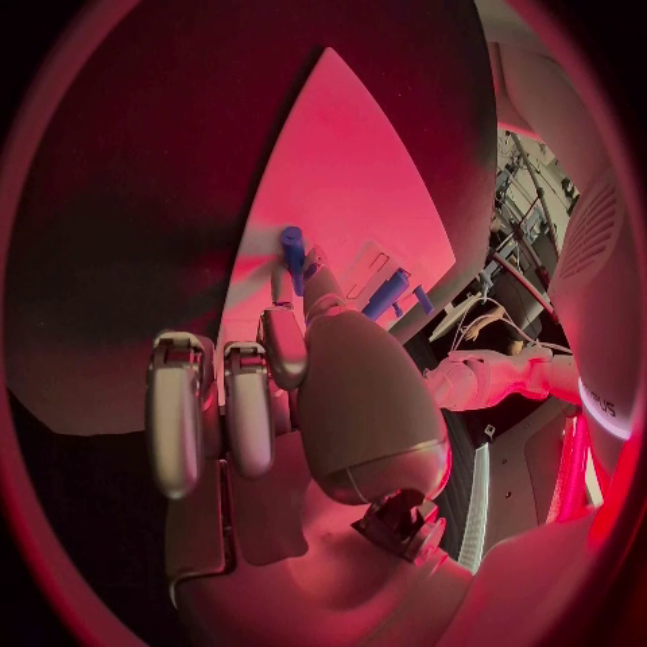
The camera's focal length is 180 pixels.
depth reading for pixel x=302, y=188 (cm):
10
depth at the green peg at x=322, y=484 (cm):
not in this picture
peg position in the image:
x=291, y=243
